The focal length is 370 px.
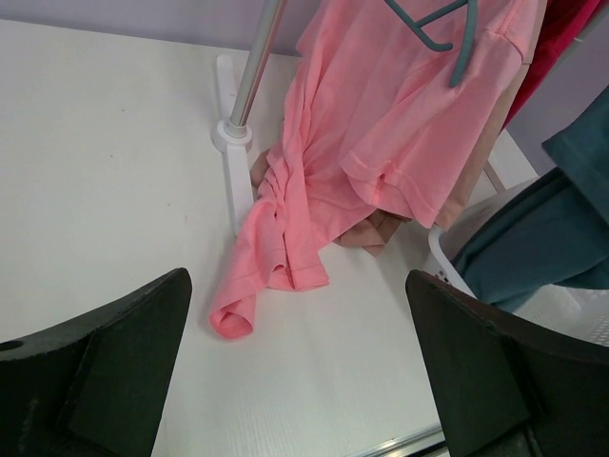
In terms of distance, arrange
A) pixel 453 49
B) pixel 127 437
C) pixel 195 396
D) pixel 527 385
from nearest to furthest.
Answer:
pixel 527 385 < pixel 127 437 < pixel 453 49 < pixel 195 396

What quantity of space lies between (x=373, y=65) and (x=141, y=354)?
18.08 inches

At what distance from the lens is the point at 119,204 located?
0.466m

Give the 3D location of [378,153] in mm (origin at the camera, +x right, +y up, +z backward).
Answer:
(81, 88, -417)

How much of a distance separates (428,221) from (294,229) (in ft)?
0.569

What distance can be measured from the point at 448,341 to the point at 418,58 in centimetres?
34.4

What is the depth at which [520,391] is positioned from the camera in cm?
7.4

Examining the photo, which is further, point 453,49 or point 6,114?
point 6,114

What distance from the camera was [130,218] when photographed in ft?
1.511

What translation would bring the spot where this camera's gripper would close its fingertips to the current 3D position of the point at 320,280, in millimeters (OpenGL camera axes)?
(21, -45, -342)

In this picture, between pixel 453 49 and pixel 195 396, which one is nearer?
pixel 453 49

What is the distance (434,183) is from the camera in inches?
15.68

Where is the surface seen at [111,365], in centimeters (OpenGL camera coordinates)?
(-4.6, -3.2, -8.7)

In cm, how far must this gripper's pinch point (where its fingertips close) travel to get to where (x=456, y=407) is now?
7.0

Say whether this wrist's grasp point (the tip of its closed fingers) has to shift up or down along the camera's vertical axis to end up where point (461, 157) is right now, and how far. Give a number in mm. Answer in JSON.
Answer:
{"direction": "up", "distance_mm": 93}

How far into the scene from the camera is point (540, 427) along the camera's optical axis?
0.069m

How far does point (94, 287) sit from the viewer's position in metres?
0.404

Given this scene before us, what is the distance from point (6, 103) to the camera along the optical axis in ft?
1.602

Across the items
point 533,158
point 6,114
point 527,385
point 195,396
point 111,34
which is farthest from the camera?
point 533,158

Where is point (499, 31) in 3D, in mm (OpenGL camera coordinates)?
(160, 166, -304)

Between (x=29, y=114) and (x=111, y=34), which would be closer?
(x=29, y=114)

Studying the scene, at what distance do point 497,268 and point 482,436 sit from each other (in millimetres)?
386

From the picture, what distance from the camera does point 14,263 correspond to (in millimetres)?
391

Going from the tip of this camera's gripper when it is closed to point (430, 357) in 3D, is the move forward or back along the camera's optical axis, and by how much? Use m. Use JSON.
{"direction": "back", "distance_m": 0.023}

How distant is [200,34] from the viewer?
683mm

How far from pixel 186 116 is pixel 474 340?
1.891 feet

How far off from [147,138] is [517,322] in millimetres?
548
